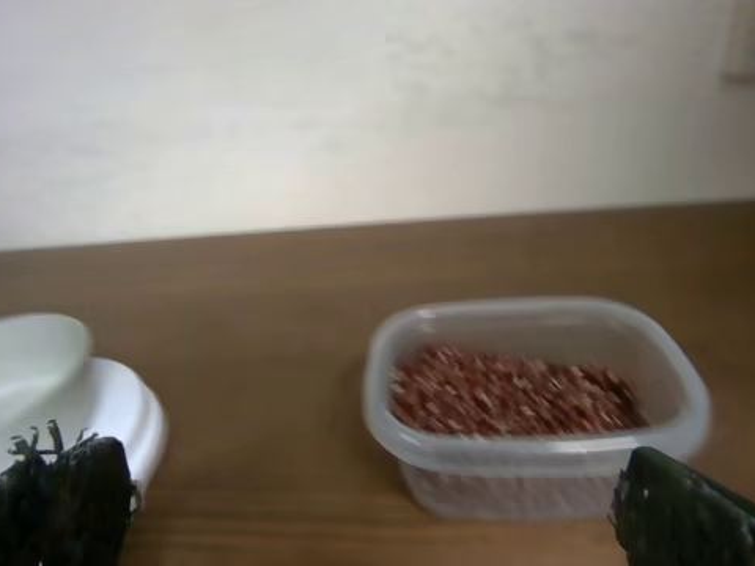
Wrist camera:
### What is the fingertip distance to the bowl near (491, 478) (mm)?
164

